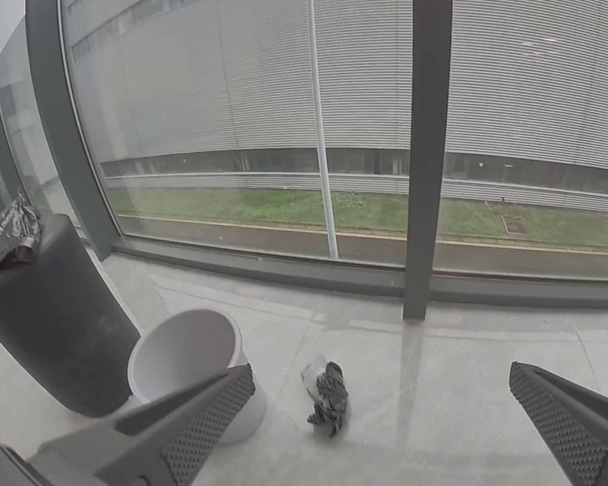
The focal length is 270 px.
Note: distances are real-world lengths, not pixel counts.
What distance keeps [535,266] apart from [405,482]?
683mm

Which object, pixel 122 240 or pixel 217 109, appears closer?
pixel 217 109

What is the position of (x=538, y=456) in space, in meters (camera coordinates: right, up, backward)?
(0.435, -0.449, -0.338)

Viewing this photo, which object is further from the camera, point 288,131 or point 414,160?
point 288,131

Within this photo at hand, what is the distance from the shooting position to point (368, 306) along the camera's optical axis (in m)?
0.791

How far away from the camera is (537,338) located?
54.2 centimetres

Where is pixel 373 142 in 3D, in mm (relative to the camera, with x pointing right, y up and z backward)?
(170, 254, -654)

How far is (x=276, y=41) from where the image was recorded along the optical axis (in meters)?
0.599

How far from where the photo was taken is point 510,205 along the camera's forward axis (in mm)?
577

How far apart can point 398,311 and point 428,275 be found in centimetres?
18.9

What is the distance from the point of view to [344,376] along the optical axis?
63.4 cm

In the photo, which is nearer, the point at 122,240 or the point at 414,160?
the point at 414,160

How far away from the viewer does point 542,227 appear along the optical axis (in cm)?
56.5

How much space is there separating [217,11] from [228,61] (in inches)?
5.64

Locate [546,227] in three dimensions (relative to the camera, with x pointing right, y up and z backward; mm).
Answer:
(652, 37, -559)

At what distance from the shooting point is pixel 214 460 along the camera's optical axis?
0.518 m

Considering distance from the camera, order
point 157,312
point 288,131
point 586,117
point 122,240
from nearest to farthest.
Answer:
point 586,117
point 288,131
point 157,312
point 122,240

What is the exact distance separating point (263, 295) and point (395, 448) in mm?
601

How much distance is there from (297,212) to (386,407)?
1.962ft

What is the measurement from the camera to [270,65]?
64.1 centimetres

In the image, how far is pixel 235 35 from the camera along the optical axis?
62.6cm

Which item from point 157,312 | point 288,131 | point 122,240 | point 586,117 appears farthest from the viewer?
point 122,240

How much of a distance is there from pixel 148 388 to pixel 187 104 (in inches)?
30.10
